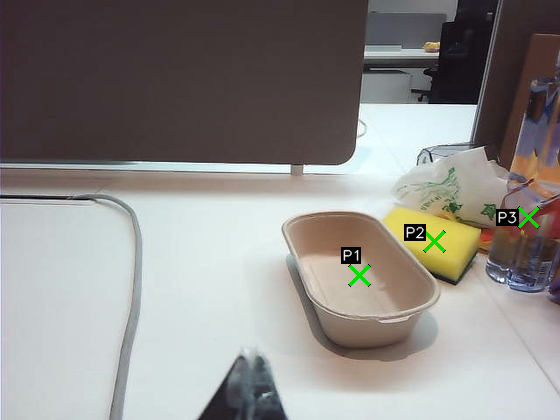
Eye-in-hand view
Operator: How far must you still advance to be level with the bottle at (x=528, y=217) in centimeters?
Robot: 25.6 centimetres
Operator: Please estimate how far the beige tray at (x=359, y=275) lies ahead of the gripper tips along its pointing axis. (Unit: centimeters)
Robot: 25.6 centimetres
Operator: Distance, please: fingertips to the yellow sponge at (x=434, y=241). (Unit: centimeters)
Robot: 36.3 centimetres
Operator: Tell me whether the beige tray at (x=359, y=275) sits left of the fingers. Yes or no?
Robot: no
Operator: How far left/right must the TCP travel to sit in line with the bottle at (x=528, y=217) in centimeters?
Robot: 23.1 centimetres right
